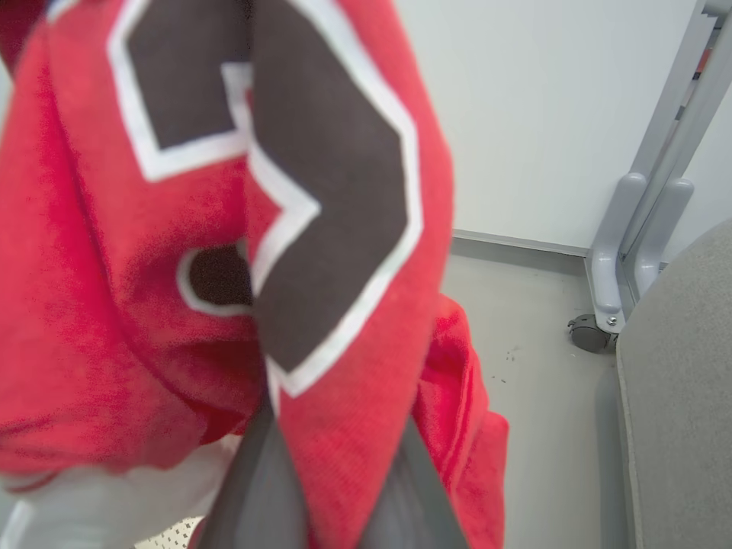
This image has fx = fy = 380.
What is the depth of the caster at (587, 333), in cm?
57.5
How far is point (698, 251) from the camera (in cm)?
37.3
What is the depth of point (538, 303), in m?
0.699
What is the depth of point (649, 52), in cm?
49.8
